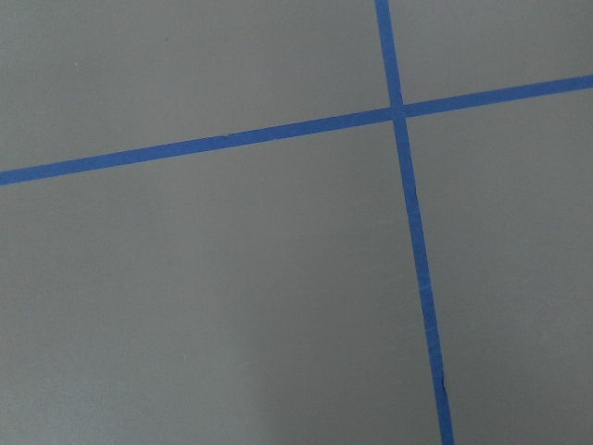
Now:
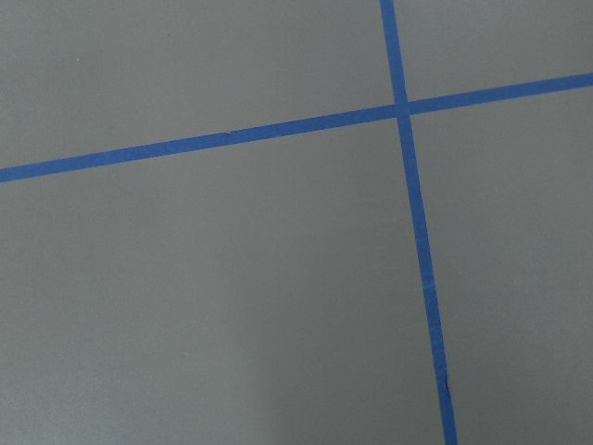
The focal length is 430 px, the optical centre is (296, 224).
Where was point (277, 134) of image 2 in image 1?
[274, 137]
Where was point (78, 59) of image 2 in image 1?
[77, 63]
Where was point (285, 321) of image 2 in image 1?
[283, 322]
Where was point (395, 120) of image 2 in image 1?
[391, 122]
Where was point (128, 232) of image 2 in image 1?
[126, 234]
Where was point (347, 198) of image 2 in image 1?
[344, 200]
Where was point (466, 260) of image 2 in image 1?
[462, 261]
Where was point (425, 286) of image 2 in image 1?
[422, 288]
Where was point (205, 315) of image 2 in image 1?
[203, 317]
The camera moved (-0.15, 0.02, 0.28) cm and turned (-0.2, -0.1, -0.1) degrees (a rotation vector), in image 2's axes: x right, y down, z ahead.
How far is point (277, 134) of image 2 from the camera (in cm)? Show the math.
Match in image 1: (274, 137)
Lens distortion: small
Corrected for the turn = (274, 137) rotated by (0.2, 0.1, 0.1) degrees = (275, 135)
Parallax in x = 275 − 277 = -2 px, too small to triangulate
Depth ≈ 33.0 cm
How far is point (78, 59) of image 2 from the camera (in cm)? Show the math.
Match in image 1: (77, 63)
Lens distortion: small
Corrected for the turn = (77, 63) rotated by (0.2, 0.1, 0.1) degrees = (78, 61)
Parallax in y = 61 − 59 = 2 px, too small to triangulate
Depth ≈ 32.5 cm
